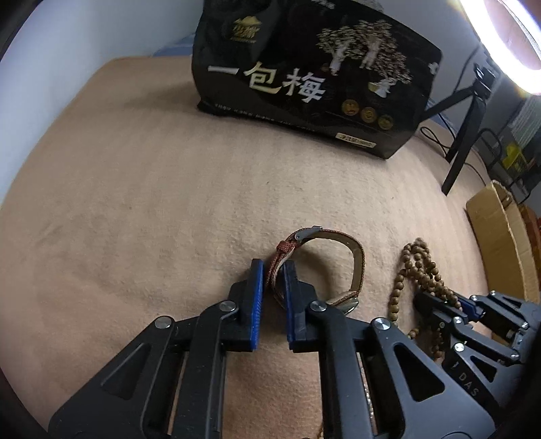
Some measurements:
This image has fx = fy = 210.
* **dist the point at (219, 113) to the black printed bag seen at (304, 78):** 3.7 in
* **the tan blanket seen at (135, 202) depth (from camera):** 5.1 in
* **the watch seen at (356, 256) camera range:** 4.9 in
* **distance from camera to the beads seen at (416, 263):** 5.5 in
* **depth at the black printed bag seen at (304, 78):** 6.3 in
